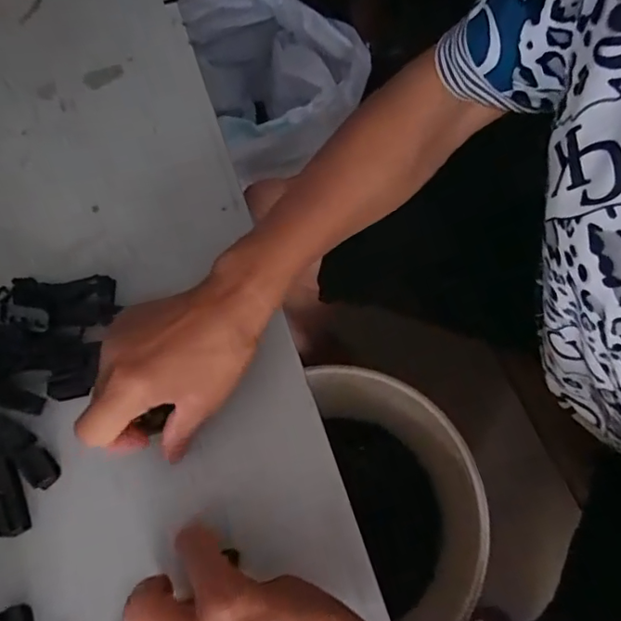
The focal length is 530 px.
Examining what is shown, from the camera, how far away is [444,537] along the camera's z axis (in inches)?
28.42

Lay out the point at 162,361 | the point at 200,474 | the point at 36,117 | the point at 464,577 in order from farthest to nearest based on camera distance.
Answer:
1. the point at 464,577
2. the point at 36,117
3. the point at 200,474
4. the point at 162,361

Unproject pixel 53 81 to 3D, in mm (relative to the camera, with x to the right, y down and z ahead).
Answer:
(-246, -220, 497)

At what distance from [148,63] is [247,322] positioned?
0.34m

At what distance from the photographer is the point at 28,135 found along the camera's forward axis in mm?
465

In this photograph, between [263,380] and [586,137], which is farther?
[263,380]

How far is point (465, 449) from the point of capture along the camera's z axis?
53.7 cm

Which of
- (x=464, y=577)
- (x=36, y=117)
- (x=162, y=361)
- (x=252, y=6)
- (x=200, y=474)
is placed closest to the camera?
(x=162, y=361)

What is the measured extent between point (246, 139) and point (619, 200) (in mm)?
562

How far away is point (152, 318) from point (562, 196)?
22.8cm

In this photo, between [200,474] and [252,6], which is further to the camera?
[252,6]

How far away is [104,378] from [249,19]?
730mm

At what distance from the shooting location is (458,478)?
0.75 m

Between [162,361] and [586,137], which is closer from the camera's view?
[586,137]

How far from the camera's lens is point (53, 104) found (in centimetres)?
49.0

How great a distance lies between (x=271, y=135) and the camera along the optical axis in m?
0.71

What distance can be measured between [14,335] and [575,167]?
1.161ft

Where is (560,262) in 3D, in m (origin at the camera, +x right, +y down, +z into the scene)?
(0.129, -0.026, 0.273)

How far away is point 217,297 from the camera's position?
30.8 centimetres

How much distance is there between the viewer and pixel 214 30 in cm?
81.1

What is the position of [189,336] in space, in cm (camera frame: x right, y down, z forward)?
(-6.7, 1.4, 29.3)

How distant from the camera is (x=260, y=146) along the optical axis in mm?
713

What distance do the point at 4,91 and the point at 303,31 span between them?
474 millimetres
